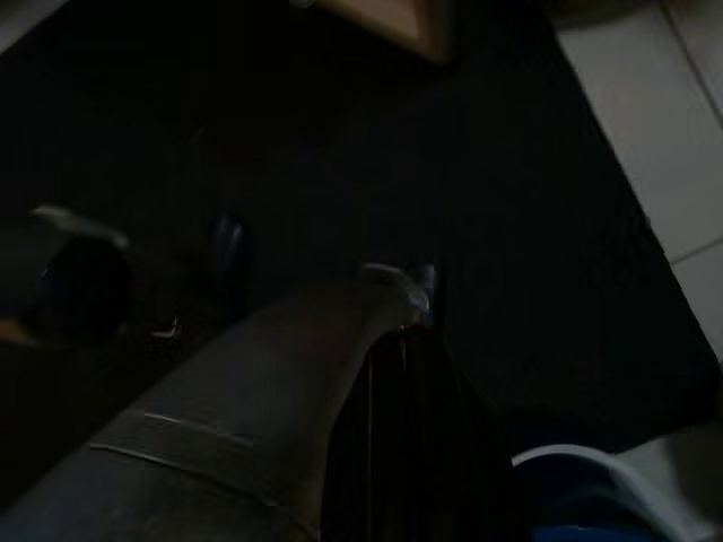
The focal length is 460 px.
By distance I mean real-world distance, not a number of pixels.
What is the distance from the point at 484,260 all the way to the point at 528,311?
91 millimetres

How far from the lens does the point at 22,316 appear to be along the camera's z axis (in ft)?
0.952

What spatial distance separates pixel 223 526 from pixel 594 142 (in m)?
0.642

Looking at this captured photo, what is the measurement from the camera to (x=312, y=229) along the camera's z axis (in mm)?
668

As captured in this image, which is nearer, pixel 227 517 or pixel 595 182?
pixel 227 517

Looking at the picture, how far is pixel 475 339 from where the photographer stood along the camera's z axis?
2.066 feet

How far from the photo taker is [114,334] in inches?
12.72

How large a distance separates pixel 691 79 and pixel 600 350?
364 mm

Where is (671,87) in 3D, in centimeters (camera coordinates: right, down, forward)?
(39.8, -22.7, 58.0)

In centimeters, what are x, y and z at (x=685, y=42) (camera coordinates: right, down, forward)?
(41.0, -28.1, 57.4)

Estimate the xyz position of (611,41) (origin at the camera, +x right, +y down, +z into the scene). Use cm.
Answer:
(32.7, -29.0, 58.9)

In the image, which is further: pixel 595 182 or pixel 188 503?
pixel 595 182

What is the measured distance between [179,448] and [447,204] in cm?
56.1

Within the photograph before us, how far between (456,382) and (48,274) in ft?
0.988

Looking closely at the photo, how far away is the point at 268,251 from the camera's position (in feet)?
2.240

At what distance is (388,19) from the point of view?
54.0 cm

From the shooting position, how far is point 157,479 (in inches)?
4.02

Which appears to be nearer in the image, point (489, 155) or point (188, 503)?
point (188, 503)

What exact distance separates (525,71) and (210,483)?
641 mm

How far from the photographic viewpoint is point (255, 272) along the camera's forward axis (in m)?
0.689

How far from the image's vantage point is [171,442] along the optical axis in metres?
0.110
